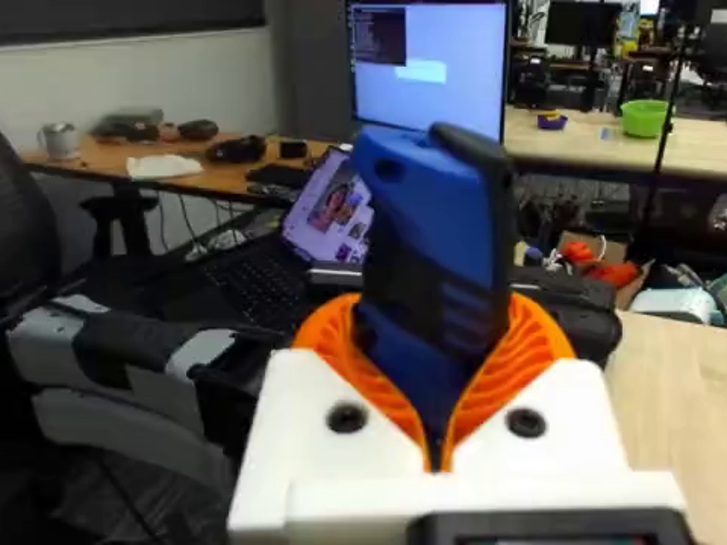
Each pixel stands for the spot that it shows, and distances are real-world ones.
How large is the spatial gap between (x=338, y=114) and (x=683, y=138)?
1.897m

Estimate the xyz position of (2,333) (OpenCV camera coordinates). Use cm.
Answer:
(-26.9, 4.6, 44.3)

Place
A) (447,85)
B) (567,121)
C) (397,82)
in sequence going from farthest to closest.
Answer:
(567,121) → (397,82) → (447,85)

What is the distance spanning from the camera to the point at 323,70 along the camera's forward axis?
304.6cm

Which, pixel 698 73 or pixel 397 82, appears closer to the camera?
pixel 397 82

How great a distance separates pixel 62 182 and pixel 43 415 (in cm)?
190.5

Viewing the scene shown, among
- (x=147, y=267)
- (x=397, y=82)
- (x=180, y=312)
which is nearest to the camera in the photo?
(x=180, y=312)

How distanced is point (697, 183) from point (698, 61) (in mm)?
4171

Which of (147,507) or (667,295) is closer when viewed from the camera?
(667,295)

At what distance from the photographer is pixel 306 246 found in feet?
3.069

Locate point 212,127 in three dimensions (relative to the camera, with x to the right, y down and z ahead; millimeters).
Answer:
(-553, -538, 2108)

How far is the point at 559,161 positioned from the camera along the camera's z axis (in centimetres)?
240.0

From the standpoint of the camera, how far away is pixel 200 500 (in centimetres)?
151.3

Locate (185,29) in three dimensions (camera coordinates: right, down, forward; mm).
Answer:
(-806, -1113, 2600)

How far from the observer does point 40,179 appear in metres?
2.048

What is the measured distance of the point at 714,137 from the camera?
9.455 feet

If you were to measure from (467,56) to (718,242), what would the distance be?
2.036m

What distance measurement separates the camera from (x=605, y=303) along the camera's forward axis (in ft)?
2.532

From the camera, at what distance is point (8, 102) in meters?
1.990

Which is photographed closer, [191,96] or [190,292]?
[190,292]

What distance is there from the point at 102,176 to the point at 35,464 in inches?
33.15

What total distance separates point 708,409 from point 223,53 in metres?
2.780

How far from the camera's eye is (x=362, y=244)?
847mm
